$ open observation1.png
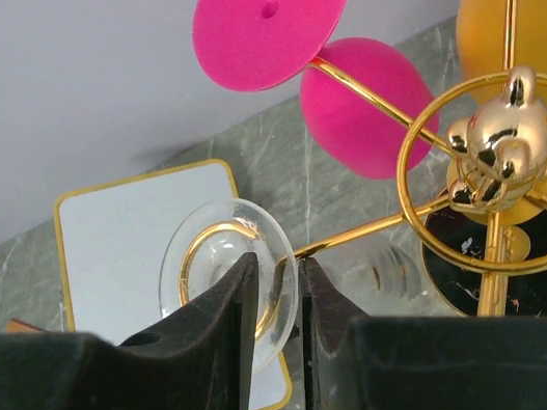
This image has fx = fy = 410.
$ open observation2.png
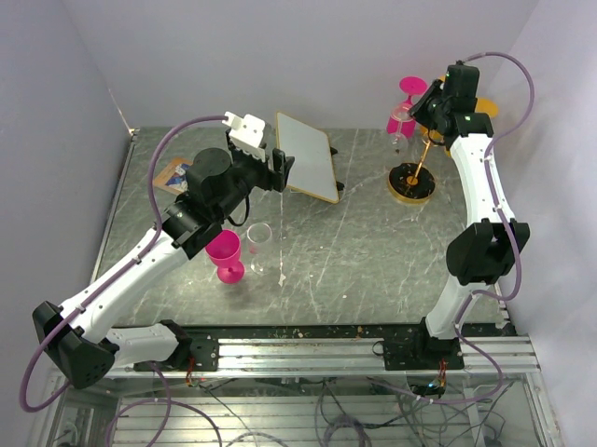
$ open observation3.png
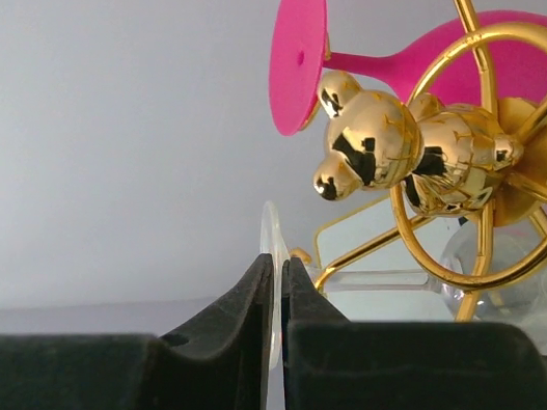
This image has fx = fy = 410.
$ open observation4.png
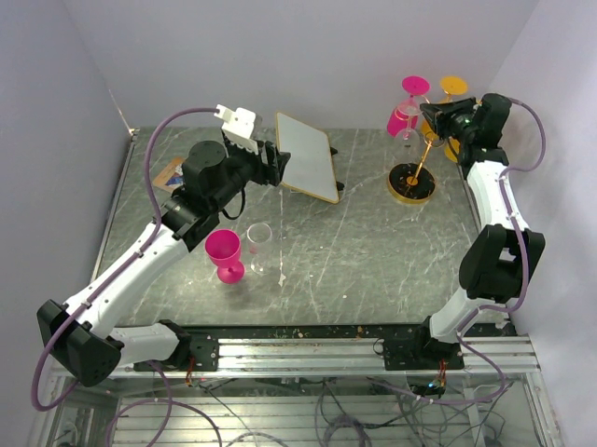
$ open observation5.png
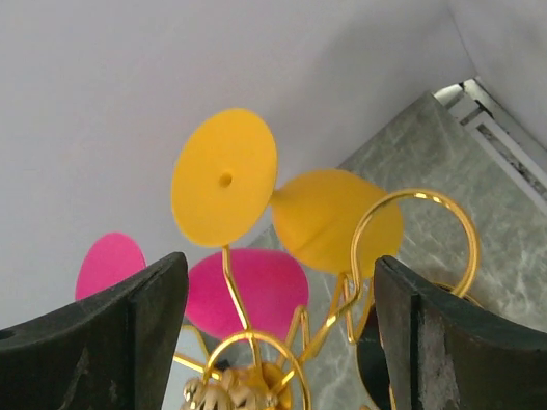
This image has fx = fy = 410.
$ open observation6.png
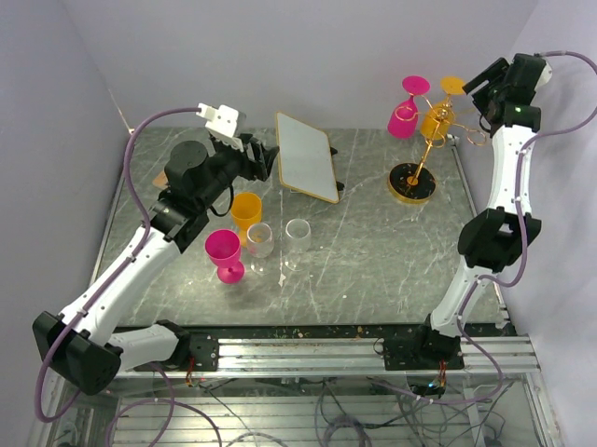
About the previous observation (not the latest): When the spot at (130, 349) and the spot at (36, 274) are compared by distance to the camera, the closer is the spot at (130, 349).
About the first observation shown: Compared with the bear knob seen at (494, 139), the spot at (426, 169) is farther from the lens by 12.8 inches.
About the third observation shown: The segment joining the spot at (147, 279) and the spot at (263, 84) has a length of 23.6 inches.
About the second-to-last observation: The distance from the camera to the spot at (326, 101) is 16.5 inches.
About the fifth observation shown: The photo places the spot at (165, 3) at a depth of 10.9 inches.
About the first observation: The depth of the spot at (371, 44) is 9.0 inches.
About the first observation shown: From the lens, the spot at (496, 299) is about 5.0 inches away.
